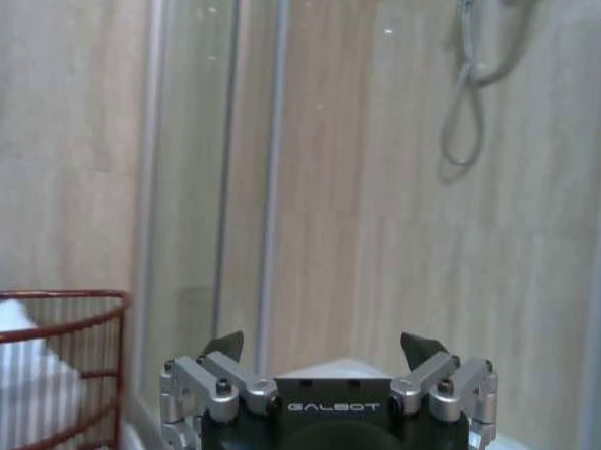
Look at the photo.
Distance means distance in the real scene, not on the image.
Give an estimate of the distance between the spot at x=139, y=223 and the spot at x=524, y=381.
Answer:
approximately 104.4 cm
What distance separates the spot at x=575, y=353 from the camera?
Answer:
approximately 79.4 cm
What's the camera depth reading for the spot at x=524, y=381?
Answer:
approximately 86.7 cm
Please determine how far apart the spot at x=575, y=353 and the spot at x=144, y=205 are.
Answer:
approximately 109.0 cm
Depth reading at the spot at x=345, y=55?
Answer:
approximately 123.7 cm
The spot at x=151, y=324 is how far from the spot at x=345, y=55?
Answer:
approximately 94.7 cm
